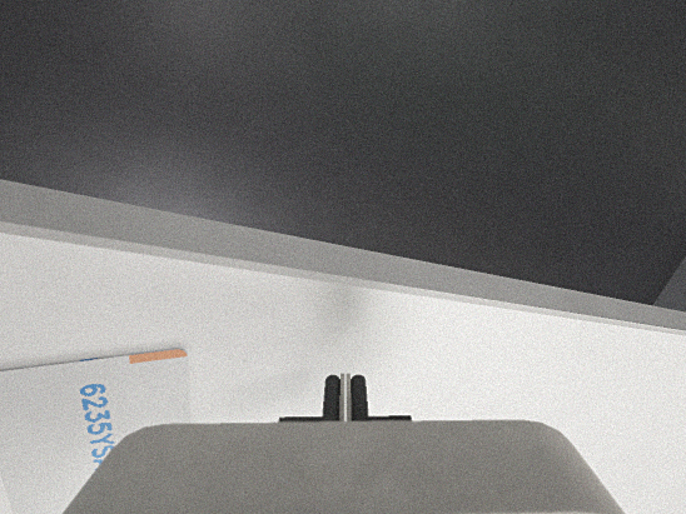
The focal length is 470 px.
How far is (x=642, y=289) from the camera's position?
58.36 inches

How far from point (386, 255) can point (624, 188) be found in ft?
4.26

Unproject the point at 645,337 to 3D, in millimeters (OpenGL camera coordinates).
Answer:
(153, -40, -231)

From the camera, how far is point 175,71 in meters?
0.77

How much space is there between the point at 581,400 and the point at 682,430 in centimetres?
12.2

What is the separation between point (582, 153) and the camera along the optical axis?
112.9 centimetres

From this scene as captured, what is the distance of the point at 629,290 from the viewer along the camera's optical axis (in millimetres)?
1461

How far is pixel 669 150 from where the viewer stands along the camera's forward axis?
122.2cm

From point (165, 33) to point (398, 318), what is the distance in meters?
0.74

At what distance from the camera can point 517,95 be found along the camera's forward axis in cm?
99.3

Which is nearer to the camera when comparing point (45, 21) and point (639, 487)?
point (639, 487)

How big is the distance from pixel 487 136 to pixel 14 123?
873mm

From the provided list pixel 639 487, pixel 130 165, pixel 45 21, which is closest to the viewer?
pixel 639 487

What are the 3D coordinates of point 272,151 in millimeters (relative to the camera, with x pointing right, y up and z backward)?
(-132, 199, -884)

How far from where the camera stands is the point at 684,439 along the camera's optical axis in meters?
0.31

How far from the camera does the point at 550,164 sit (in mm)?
1113

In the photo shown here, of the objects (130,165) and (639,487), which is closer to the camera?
(639,487)
